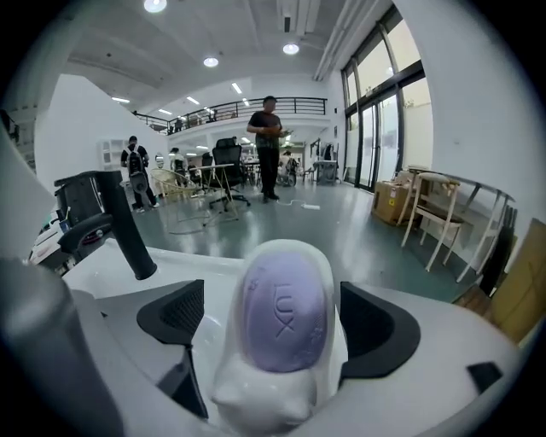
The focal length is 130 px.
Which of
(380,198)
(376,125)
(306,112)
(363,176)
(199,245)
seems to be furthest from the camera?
(306,112)

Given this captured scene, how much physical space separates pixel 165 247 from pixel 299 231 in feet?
4.399

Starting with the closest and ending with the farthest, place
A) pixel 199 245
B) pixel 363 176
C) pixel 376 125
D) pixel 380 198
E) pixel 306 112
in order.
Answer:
pixel 199 245
pixel 380 198
pixel 376 125
pixel 363 176
pixel 306 112

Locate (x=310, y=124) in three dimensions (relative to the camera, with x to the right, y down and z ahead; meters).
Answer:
(1.596, -3.863, 4.389)

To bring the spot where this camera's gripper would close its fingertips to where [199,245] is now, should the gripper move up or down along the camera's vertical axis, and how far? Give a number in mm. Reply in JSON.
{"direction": "down", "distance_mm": 182}

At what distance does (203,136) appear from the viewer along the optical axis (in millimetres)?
4867

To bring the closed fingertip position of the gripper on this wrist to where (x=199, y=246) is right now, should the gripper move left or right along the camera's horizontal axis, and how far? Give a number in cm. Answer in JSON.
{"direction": "left", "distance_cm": 64.0}

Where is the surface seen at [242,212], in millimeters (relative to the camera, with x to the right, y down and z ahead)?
(-392, -96, 1789)

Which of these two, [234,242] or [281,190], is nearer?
[234,242]

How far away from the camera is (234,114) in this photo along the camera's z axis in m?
4.649

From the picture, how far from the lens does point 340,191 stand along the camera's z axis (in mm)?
3032

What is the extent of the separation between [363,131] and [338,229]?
142.27 inches

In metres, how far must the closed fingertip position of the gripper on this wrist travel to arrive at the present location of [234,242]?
1.073

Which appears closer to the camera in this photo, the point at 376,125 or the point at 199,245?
the point at 199,245

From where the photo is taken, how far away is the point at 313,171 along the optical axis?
4.491 metres

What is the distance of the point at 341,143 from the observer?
12.685 feet

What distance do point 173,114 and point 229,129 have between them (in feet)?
11.312

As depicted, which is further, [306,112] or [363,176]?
[306,112]

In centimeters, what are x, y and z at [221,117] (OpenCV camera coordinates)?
(-222.2, -464.0, 472.4)

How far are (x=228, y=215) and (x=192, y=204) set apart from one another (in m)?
1.198

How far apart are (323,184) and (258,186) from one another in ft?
6.805

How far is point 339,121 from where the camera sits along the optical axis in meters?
3.588

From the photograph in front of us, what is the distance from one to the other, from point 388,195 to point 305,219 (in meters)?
1.154

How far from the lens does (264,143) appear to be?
190.9 cm

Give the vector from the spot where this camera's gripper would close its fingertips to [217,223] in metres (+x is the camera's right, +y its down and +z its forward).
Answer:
(-0.634, -0.012, 1.401)

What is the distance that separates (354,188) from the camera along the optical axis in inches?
138.19

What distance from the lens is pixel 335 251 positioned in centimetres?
95.6
